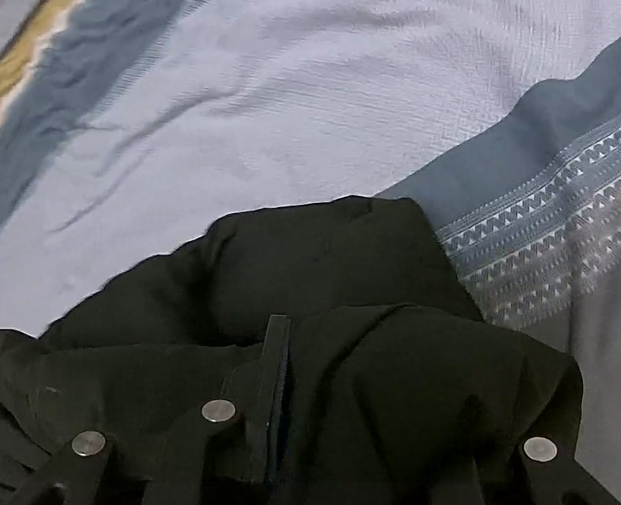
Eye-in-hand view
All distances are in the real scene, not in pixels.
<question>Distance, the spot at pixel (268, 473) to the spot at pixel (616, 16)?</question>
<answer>about 246 millimetres</answer>
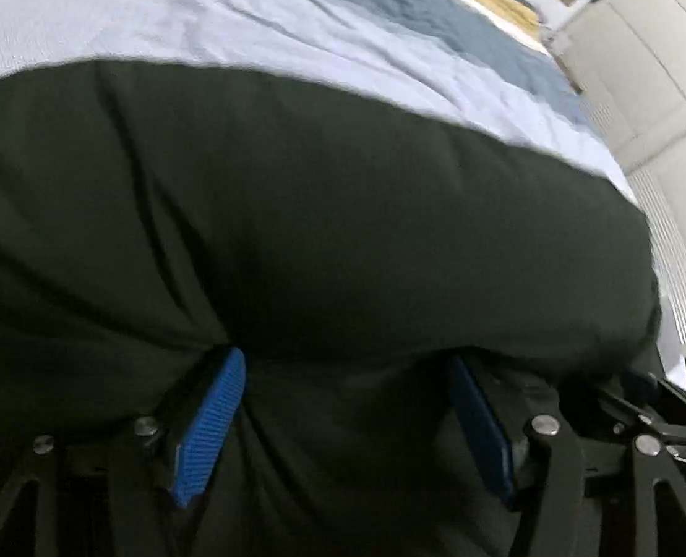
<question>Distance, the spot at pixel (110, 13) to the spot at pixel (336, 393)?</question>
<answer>about 364 millimetres</answer>
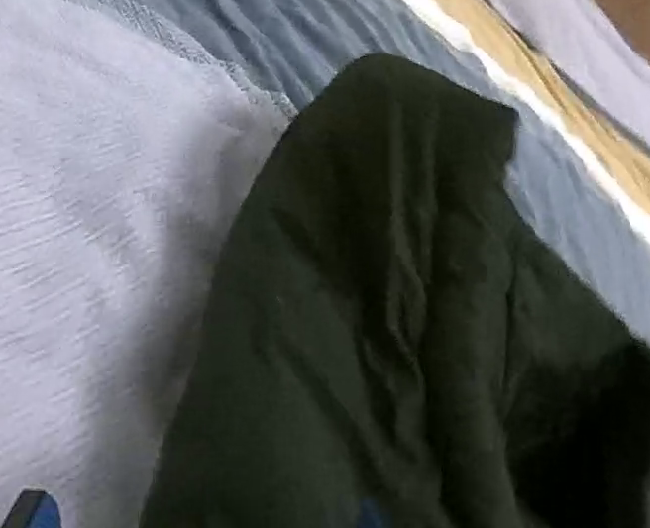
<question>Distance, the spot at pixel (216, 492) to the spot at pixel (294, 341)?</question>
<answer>about 47 millimetres</answer>
